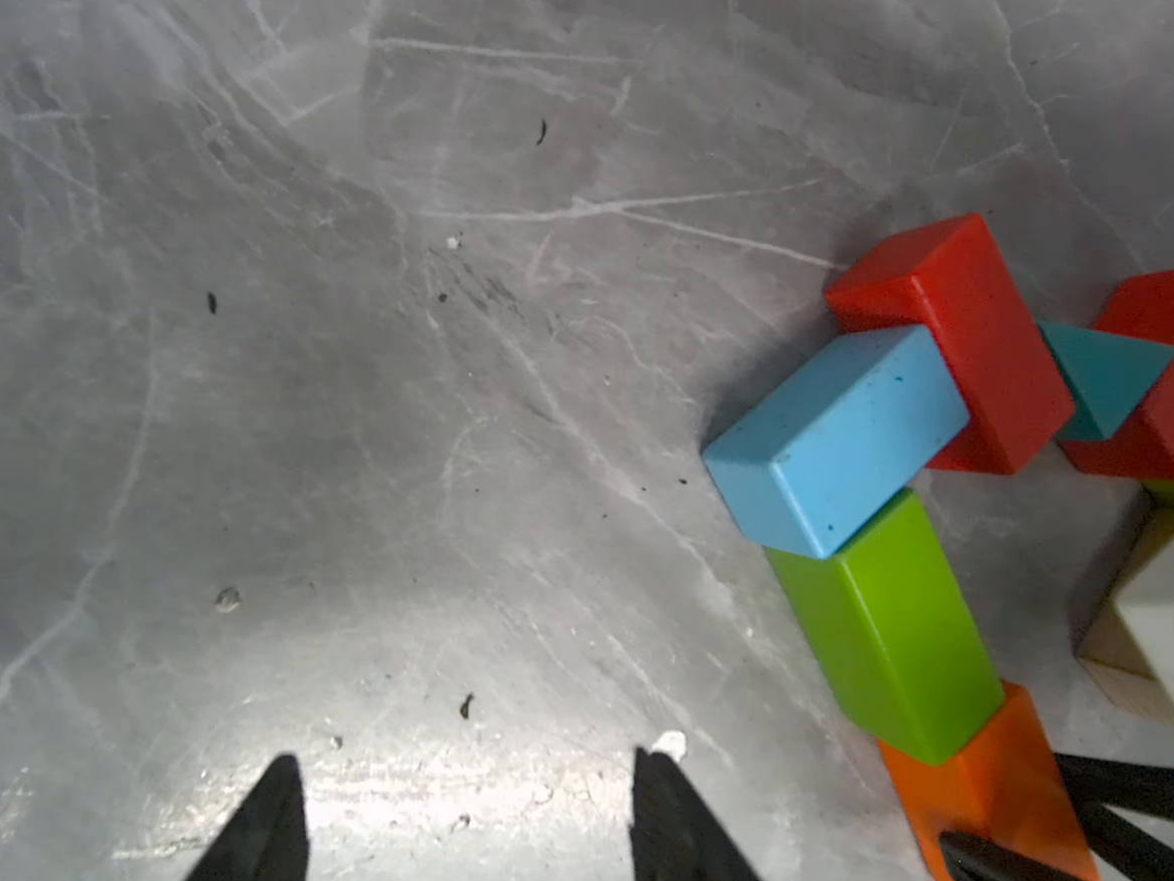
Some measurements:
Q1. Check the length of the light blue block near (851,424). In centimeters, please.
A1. 6.4

